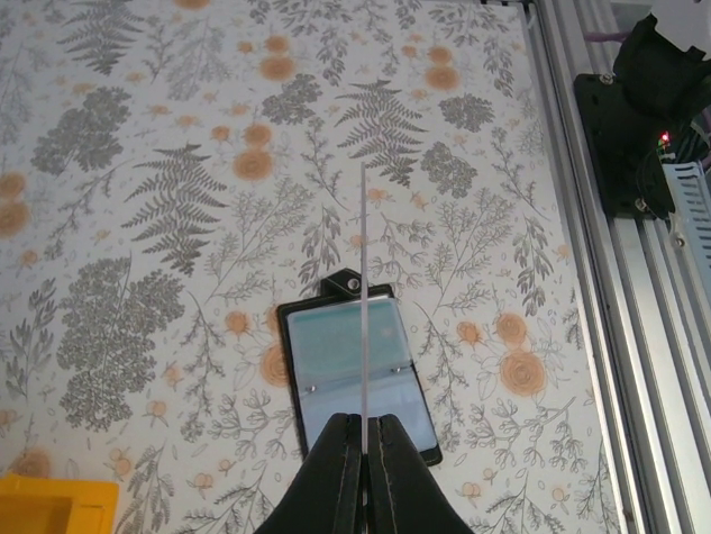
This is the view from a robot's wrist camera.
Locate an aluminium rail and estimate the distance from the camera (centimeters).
x=654, y=335, 43 centimetres
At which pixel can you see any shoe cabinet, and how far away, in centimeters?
Not in the image
